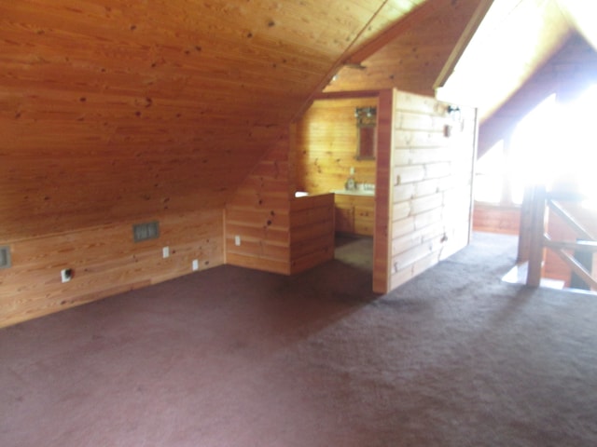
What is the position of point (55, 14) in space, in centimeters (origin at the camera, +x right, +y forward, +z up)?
(-112, 225, 96)

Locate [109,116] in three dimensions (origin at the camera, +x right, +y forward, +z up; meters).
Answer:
(-1.21, 3.13, 0.68)

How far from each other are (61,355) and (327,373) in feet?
5.72

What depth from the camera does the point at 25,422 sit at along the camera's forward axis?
96.2 inches

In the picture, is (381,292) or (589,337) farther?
(381,292)

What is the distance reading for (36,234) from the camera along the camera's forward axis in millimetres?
3793

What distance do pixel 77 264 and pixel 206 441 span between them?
241 cm

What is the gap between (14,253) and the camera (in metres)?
3.69

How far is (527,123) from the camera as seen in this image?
8.05m

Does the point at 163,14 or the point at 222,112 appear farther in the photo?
the point at 222,112

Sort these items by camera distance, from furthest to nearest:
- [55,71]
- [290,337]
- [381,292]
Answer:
1. [381,292]
2. [290,337]
3. [55,71]

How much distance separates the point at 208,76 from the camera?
131 inches

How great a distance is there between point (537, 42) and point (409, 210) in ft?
11.7

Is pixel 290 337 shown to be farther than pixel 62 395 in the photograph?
Yes

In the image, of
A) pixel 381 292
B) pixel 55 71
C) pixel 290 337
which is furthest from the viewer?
pixel 381 292

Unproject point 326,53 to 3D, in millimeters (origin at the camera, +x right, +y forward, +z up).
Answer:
(222, 3955, 1374)

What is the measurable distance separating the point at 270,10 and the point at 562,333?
10.1 feet

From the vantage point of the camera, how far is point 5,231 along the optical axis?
11.7ft

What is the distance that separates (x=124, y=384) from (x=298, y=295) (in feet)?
6.25

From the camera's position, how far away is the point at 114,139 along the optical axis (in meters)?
3.37

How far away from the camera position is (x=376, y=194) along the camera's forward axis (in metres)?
4.36

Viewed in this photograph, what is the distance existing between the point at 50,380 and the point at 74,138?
58.7 inches

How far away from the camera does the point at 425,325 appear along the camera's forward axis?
146 inches
